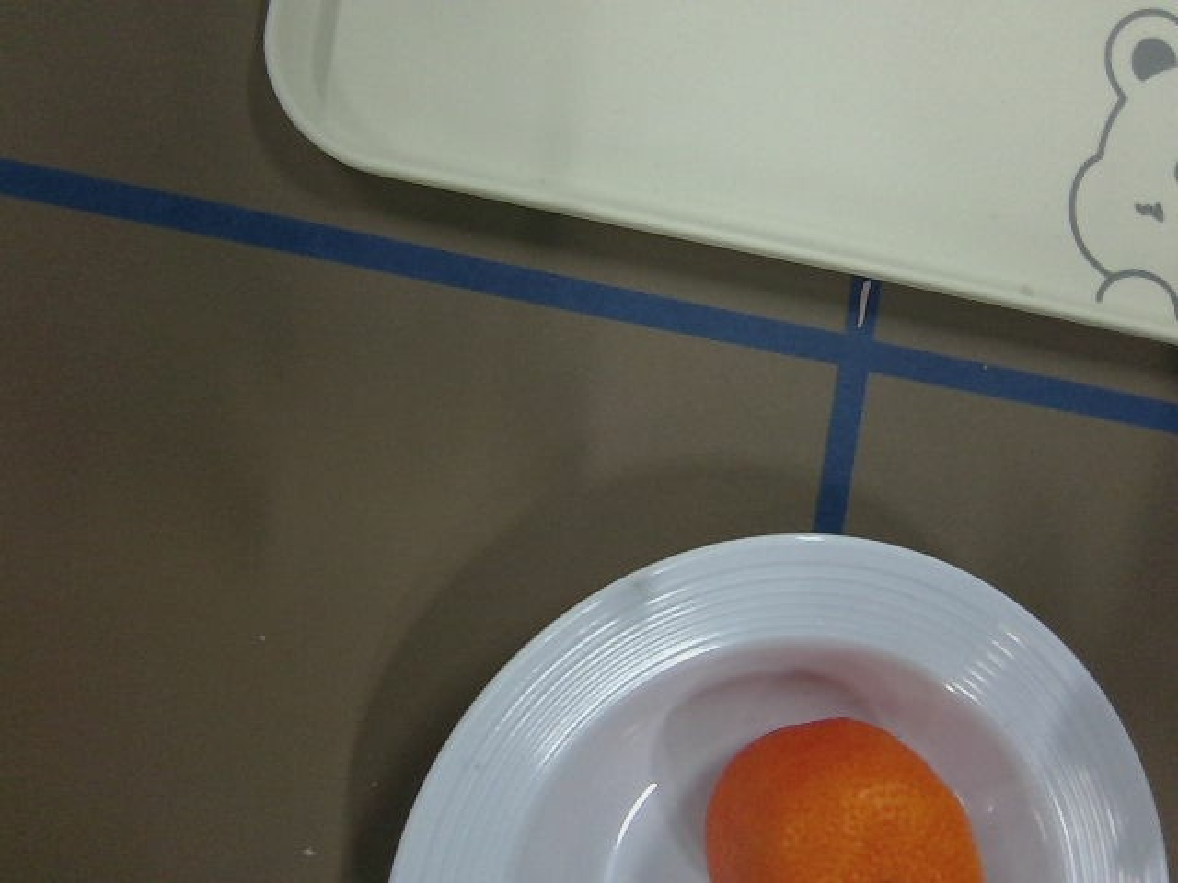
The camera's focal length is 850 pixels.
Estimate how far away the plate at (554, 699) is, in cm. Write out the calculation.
Actual size: about 17.7 cm
Edges: (470, 709), (1112, 709)
Size in pixels = 1112 - 470 = 642 px
Distance = focal length * actual size / size in pixels = 850 * 17.7 / 642 = 23.4 cm
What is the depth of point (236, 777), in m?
0.242
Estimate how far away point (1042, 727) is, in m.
0.238
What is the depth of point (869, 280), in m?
0.267
